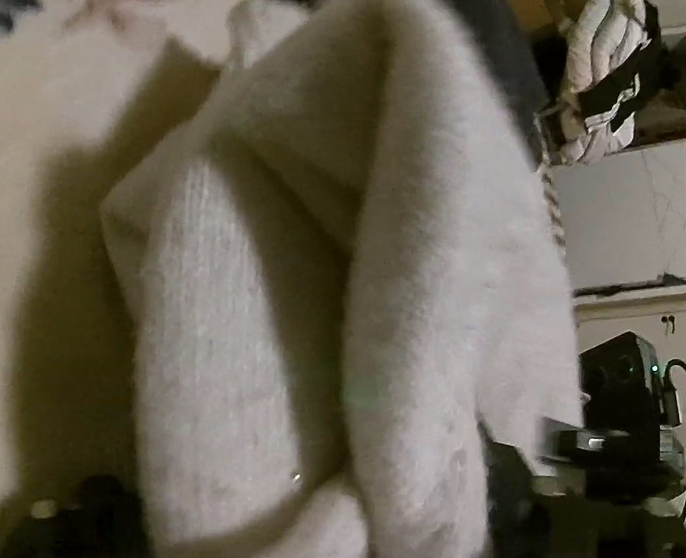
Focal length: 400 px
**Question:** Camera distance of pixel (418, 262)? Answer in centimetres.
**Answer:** About 7.0 centimetres.

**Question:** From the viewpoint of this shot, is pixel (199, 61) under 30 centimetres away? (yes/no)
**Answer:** Yes.

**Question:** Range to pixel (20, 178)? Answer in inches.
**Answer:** About 3.3 inches.

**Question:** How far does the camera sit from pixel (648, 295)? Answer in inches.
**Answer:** About 70.5 inches.

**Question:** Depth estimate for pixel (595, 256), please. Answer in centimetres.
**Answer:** About 203.7 centimetres.

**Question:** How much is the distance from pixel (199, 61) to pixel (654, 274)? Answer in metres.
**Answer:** About 2.465 metres.

